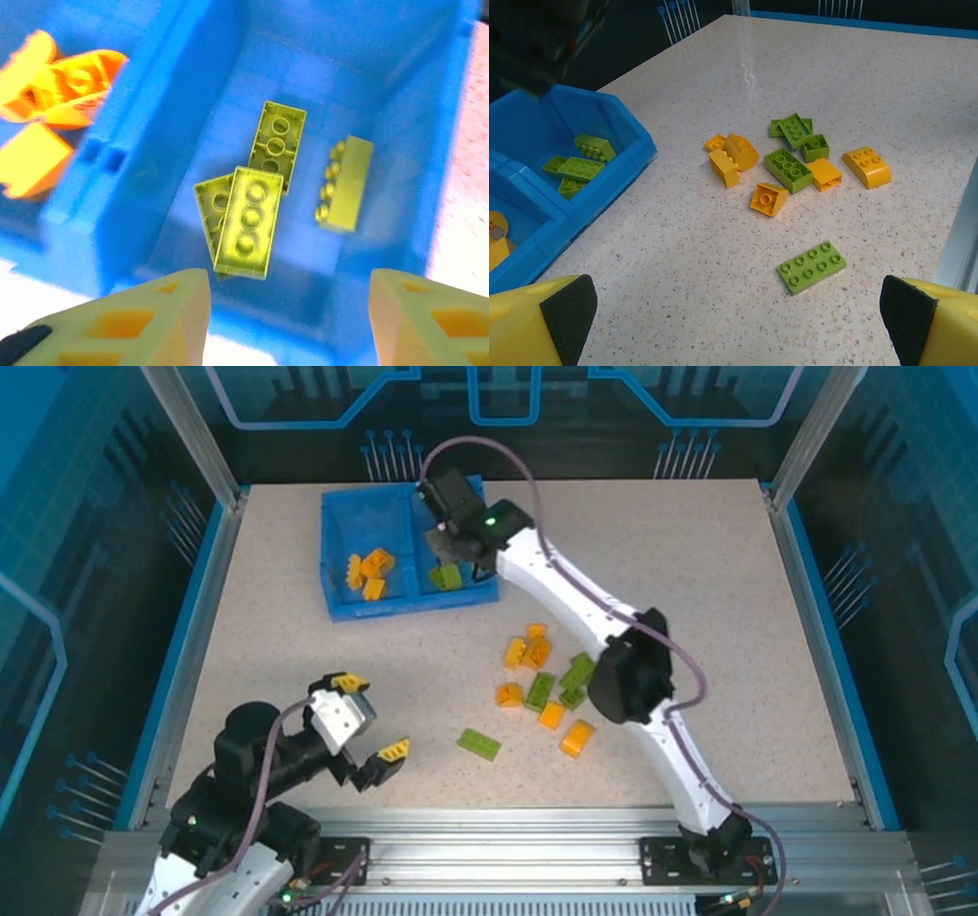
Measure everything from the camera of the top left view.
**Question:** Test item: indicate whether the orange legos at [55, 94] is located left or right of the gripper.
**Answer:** Left.

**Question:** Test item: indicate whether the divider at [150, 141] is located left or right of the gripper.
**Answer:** Left.

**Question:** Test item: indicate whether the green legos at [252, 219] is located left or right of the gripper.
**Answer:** Left.

